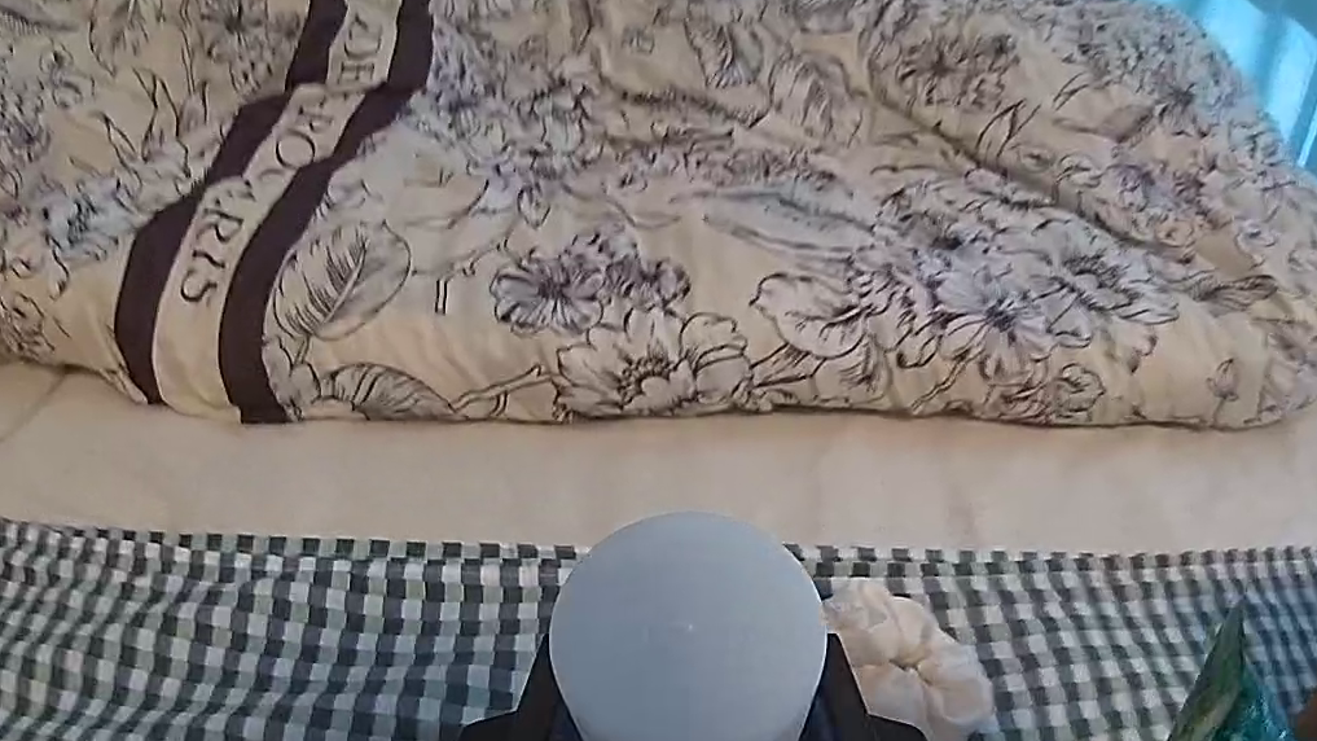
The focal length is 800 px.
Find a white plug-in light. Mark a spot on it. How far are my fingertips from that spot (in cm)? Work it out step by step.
Where the fingertips would meet: pixel (684, 664), depth ≈ 13.1 cm
White plug-in light: pixel (685, 644), depth ≈ 8.8 cm
Ahead = object depth - fingertip depth = 8.8 - 13.1 = -4.3 cm
Right of the fingertips ≈ 0.0 cm
Down from the fingertips ≈ -1.4 cm
Total distance = √(ahead² + right² + down²) = √((-4.3)² + 0.0² + (-1.4)²) = 4.5 cm
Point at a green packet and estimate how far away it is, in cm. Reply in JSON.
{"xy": [1232, 739], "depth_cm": 13.2}
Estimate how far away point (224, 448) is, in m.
0.433
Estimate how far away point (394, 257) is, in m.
0.468
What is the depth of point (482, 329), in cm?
44.0
